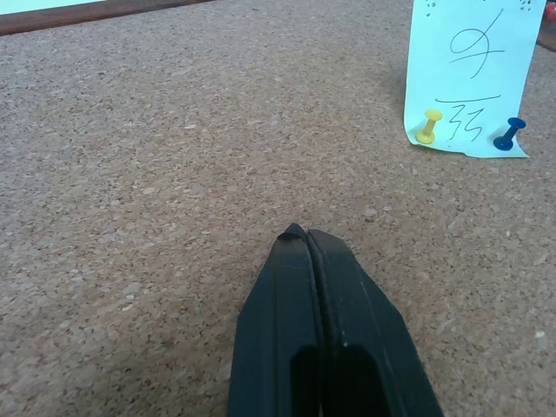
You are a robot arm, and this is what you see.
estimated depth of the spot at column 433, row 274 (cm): 10
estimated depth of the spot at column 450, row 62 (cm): 15
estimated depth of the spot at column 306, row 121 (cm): 15
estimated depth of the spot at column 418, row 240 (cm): 11
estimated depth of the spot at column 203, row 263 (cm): 10
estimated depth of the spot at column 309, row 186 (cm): 12
